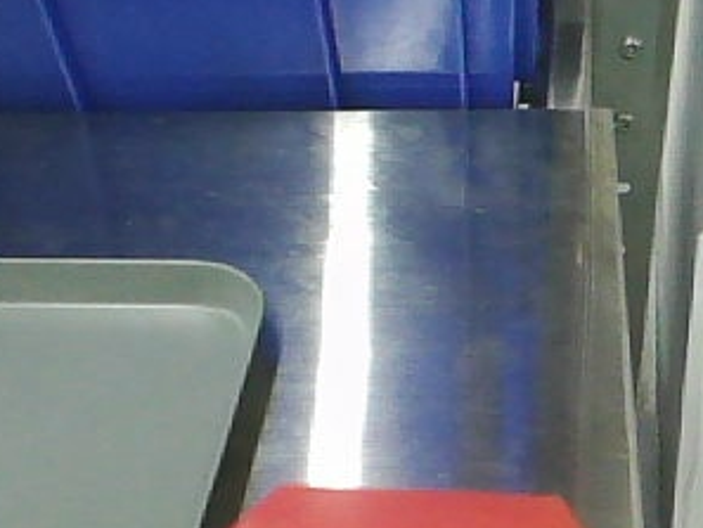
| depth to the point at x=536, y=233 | 489 mm |
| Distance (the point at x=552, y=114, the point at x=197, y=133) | 172 mm |
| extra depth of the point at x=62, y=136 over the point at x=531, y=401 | 179 mm |
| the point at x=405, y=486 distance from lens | 380 mm |
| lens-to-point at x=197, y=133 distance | 575 mm |
